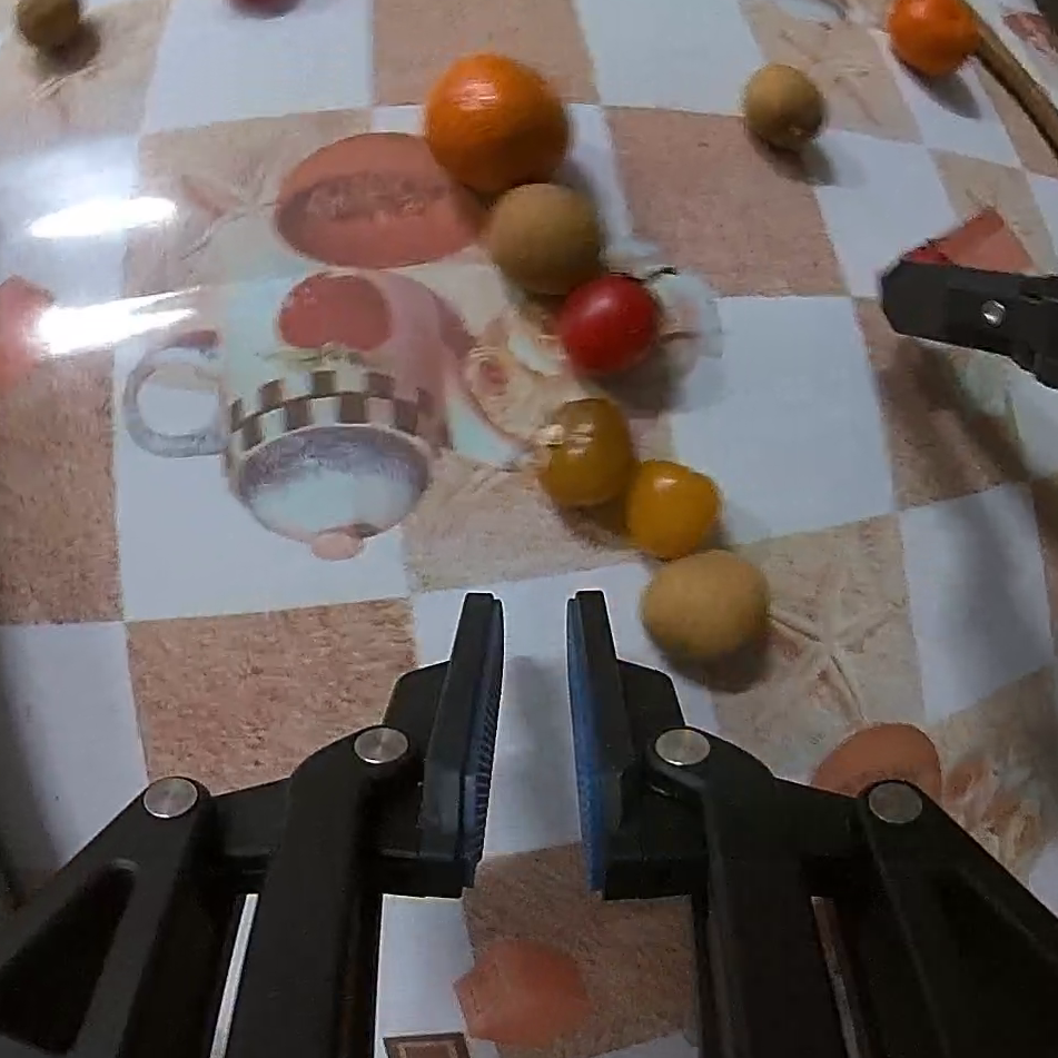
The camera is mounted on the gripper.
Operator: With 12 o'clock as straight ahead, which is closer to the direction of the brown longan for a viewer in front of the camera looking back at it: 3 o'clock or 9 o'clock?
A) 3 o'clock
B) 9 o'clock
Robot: B
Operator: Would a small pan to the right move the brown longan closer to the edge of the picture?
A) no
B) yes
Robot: A
